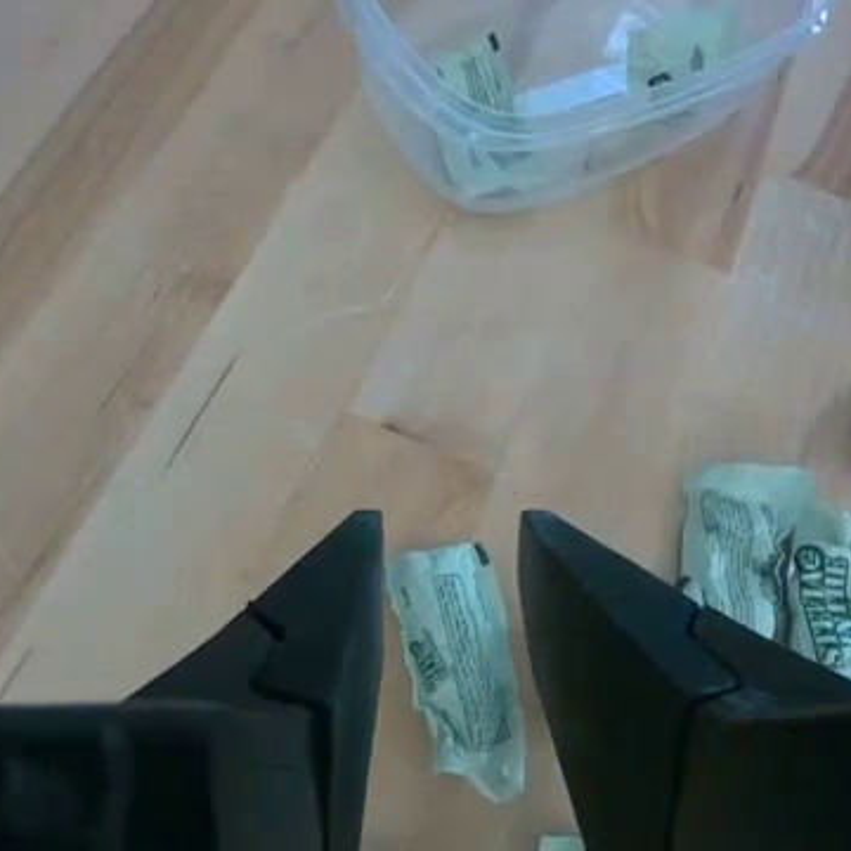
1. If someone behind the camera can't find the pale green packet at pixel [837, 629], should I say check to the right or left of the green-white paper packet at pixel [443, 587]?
right
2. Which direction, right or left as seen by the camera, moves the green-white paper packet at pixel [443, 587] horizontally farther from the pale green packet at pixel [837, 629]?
left
